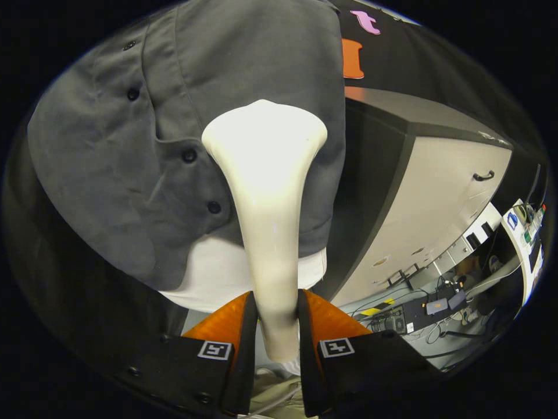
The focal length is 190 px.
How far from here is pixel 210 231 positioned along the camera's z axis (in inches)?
9.01

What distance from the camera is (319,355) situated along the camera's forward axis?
58 mm

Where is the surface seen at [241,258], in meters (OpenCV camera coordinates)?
(-0.055, 0.082, 0.265)

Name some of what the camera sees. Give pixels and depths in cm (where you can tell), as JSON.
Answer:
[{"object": "white form", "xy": [213, 273], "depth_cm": 26.8}, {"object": "grey shirt", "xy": [178, 140], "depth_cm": 15.4}, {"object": "pale cabinet", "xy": [440, 198]}, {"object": "garment steamer", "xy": [266, 192]}]

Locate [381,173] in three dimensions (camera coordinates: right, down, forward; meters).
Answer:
(0.109, -0.045, 0.179)

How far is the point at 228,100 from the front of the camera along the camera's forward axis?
0.493 ft

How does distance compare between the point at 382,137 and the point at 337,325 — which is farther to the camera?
the point at 382,137

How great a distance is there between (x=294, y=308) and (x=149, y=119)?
0.227m

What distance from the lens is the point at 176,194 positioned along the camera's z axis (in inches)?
7.44

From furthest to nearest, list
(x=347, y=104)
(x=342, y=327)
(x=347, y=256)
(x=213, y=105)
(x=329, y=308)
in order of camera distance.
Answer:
(x=347, y=256), (x=347, y=104), (x=213, y=105), (x=329, y=308), (x=342, y=327)

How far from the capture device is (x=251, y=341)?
0.073 meters

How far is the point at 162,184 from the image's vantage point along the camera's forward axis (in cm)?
17.9

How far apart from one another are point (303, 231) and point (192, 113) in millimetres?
210

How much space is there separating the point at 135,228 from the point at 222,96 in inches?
8.52

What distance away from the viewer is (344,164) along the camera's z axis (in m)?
0.241

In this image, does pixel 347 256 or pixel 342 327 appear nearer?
pixel 342 327

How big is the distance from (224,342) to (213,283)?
0.234 m

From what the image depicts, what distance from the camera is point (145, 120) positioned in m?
0.130
